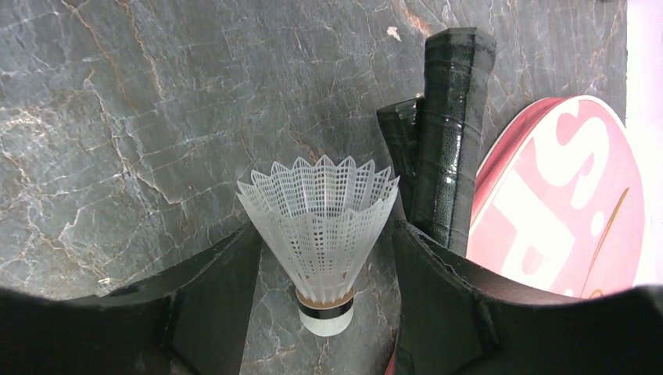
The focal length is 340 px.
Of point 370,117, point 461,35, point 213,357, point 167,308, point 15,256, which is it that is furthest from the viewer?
point 370,117

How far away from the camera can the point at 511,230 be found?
229 millimetres

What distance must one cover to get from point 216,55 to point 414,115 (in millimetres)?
90

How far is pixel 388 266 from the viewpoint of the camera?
196 mm

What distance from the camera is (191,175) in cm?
14.0

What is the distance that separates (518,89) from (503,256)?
12.6 centimetres

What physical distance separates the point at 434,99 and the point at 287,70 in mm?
69

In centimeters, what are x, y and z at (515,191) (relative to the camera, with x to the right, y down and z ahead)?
(12.4, 0.2, 22.4)

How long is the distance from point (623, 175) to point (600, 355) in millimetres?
341

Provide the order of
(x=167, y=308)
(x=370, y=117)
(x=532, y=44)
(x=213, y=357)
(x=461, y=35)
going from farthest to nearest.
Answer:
1. (x=532, y=44)
2. (x=370, y=117)
3. (x=461, y=35)
4. (x=213, y=357)
5. (x=167, y=308)

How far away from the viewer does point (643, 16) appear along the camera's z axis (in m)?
0.355

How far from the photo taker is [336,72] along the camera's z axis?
0.567 ft

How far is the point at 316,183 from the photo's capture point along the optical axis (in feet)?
0.516

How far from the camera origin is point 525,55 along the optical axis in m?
0.257

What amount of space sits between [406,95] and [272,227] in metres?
0.120

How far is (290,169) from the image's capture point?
0.531 ft

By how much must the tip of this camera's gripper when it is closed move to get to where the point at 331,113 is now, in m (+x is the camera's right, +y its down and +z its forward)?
(0.003, -0.055, 0.023)

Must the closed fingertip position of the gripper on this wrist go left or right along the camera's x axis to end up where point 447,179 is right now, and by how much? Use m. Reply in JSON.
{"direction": "right", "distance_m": 0.050}

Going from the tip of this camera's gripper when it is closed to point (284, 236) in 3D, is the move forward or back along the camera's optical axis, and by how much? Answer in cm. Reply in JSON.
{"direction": "back", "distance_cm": 2.4}

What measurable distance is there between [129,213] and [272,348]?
9.0 centimetres

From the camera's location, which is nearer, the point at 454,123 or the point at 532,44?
the point at 454,123

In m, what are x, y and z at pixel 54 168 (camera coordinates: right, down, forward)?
(-0.096, -0.007, 0.117)

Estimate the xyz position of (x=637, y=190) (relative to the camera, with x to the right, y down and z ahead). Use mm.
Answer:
(285, 1, 311)

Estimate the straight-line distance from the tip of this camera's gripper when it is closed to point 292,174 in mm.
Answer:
30

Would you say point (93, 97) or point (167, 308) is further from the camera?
point (93, 97)

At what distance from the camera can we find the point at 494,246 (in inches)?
8.79
